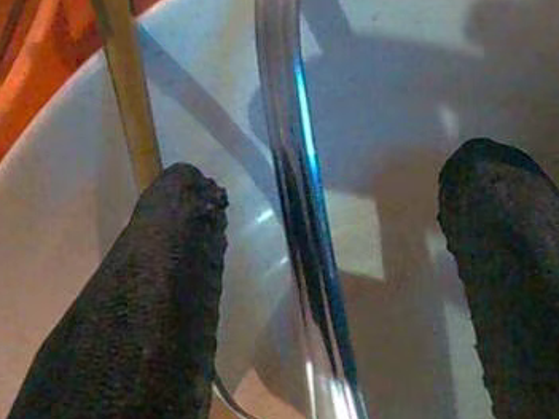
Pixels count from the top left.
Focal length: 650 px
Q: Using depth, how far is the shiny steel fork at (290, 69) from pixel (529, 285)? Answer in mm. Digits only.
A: 55
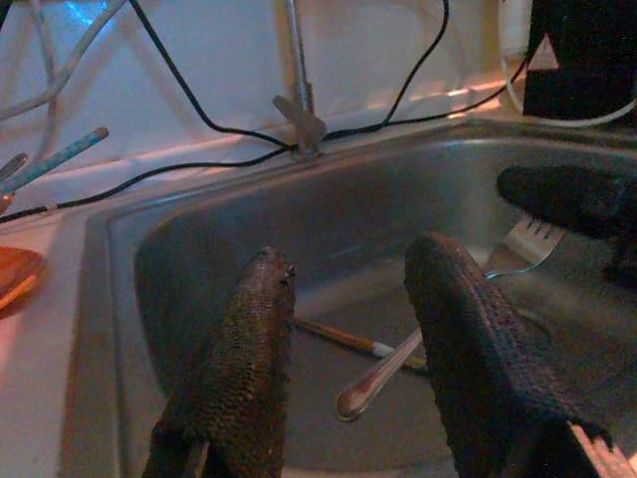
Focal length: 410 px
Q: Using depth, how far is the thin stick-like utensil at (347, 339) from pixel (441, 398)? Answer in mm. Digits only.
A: 395
